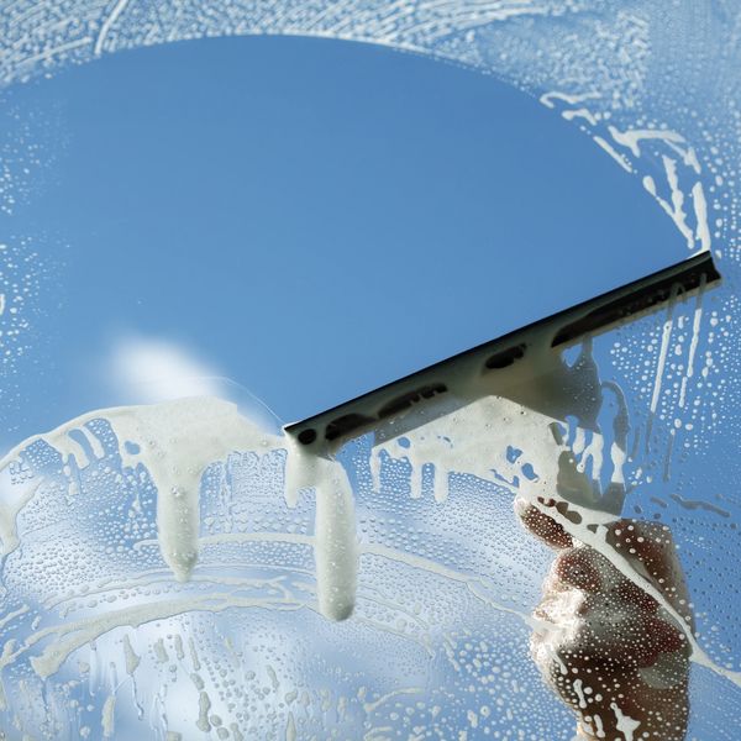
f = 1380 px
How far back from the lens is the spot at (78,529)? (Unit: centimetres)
104.3 cm

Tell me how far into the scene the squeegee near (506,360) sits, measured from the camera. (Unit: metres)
0.892 m

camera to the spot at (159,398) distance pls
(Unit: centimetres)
97.8 cm

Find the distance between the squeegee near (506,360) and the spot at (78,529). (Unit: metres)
0.366 m

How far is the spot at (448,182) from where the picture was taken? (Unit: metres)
0.902 m

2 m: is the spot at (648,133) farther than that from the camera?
No

